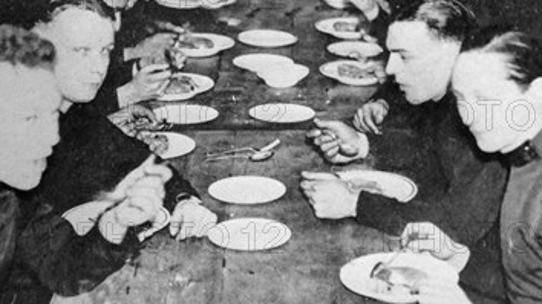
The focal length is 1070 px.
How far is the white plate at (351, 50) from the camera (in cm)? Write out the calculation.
Edge pixels: (326, 49), (383, 51)
True size ≈ 22.0 cm
Apparent size = √((383 − 326)² + (51 − 49)²) = 57 px
Distance = focal length × true size / apparent size = 1070 × 22.0 / 57 = 413.0 cm
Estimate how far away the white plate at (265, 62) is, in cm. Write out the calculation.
Edge pixels: (231, 61), (293, 61)
True size ≈ 22.9 cm
Apparent size = 293 − 231 = 62 px
Distance = focal length × true size / apparent size = 1070 × 22.9 / 62 = 395.2 cm
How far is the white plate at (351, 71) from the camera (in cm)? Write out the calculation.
Edge pixels: (318, 69), (384, 76)
True size ≈ 24.1 cm
Apparent size = √((384 − 318)² + (76 − 69)²) = 66 px
Distance = focal length × true size / apparent size = 1070 × 24.1 / 66 = 390.7 cm
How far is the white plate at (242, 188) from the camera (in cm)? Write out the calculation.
Edge pixels: (207, 190), (286, 190)
True size ≈ 21.8 cm
Apparent size = 286 − 207 = 79 px
Distance = focal length × true size / apparent size = 1070 × 21.8 / 79 = 295.3 cm
